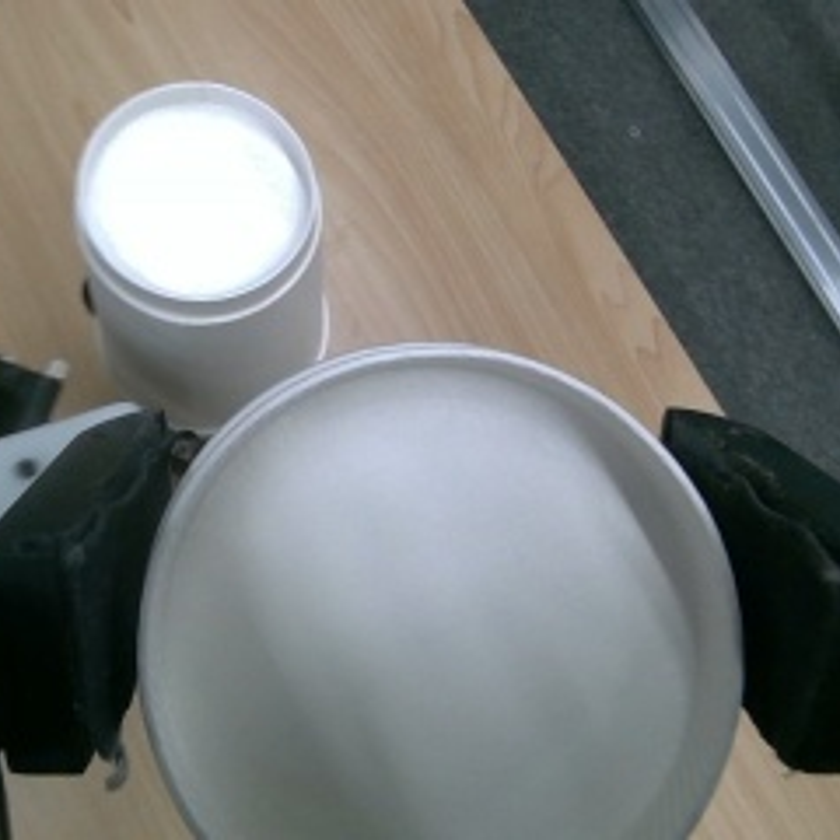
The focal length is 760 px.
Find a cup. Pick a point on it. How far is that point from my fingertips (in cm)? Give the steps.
Where the fingertips would meet: pixel (412, 463), depth ≈ 11.2 cm
Cup: pixel (197, 180), depth ≈ 19.3 cm
Forward = object depth - fingertip depth = 19.3 - 11.2 = 8.1 cm
Right of the fingertips ≈ -4.8 cm
Down from the fingertips ≈ -6.7 cm
Straight-line distance = √(forward² + right² + down²) = √(8.1² + (-4.8)² + (-6.7)²) = 11.6 cm
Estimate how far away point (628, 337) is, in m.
0.466
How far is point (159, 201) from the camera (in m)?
0.191
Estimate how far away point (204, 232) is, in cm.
19.1
